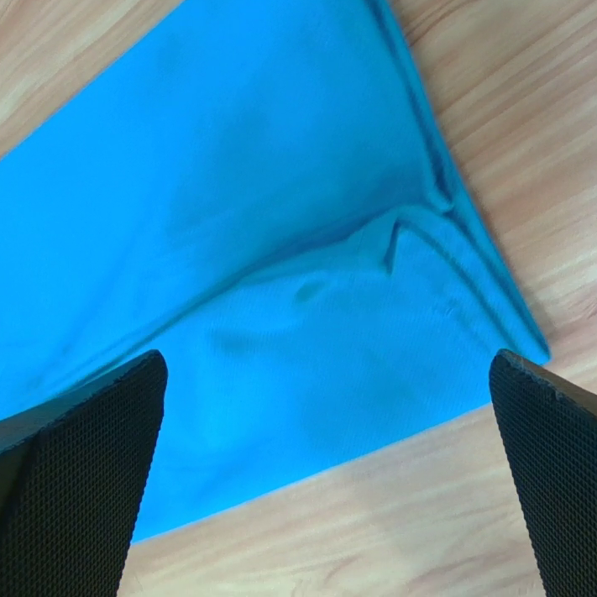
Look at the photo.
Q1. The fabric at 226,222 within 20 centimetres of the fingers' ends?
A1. yes

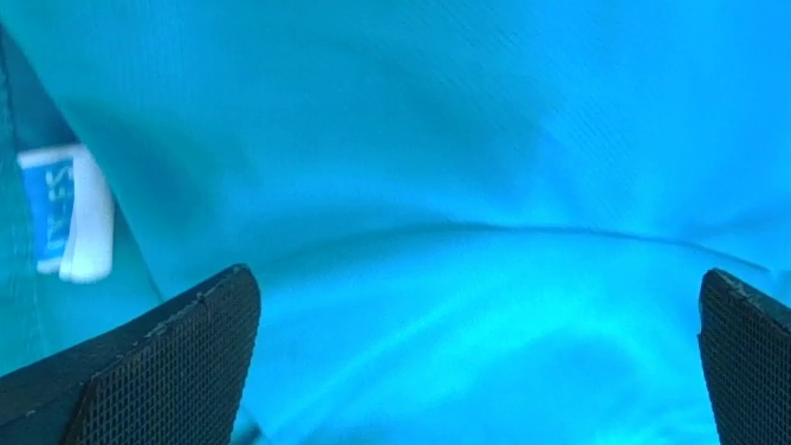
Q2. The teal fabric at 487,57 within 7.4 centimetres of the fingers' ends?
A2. yes

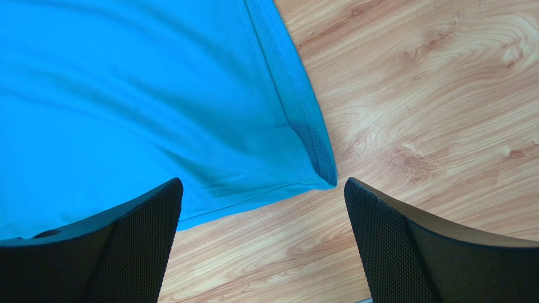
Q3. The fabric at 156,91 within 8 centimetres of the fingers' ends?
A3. no

